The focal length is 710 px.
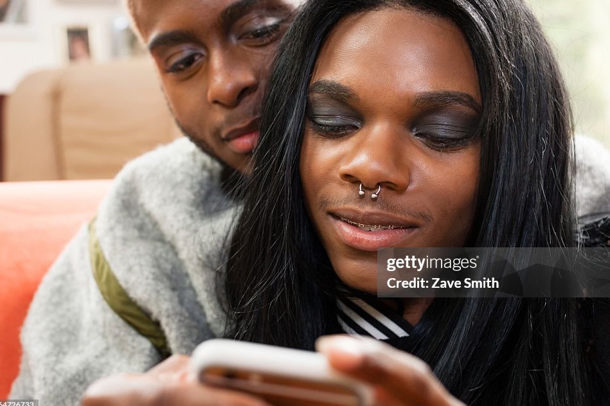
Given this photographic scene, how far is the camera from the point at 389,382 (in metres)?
0.39

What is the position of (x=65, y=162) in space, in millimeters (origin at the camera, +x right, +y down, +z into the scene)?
(-758, -127, 2266)

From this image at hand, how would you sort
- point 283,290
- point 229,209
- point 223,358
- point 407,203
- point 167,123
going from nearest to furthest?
1. point 223,358
2. point 407,203
3. point 283,290
4. point 229,209
5. point 167,123

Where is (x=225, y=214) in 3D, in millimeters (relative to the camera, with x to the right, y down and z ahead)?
(-112, 16, 1005)

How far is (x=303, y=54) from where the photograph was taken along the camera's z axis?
81cm

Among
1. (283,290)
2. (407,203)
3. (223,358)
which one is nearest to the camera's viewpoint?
(223,358)

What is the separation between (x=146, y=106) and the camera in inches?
84.1

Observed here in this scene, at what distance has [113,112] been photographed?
85.1 inches

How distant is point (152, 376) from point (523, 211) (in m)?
0.45

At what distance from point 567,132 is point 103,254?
0.62 meters

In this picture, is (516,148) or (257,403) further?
(516,148)

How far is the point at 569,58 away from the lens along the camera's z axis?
2.09 meters

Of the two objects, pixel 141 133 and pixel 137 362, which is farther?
pixel 141 133

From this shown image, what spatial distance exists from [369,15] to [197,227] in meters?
0.40

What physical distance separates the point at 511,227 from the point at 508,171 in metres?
0.06

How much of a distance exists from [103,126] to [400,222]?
1653 millimetres

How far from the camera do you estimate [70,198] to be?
119 cm

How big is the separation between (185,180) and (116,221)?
0.11 meters

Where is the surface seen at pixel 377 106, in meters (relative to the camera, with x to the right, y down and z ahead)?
(0.07, -0.09, 0.70)

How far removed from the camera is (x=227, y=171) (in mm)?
1063

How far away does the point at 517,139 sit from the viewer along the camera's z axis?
2.41ft

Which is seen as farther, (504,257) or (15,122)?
(15,122)

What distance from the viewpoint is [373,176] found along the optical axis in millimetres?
674
